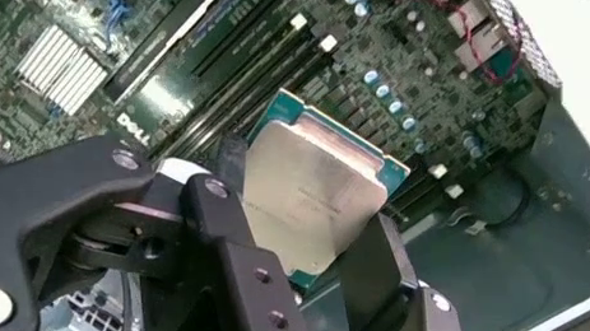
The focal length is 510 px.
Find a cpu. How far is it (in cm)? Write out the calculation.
Location: (319, 199)
Endpoints: (246, 156), (361, 229)
Apparent span = √((361 − 246)² + (229 − 156)²) = 136 px
Physical span ≈ 4.1 cm
Distance = focal length × physical span ÷ apparent span = 510 × 4.1 ÷ 136 = 15.4 cm
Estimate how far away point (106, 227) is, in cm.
9.8
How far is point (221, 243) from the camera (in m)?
0.09
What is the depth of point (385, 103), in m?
0.33
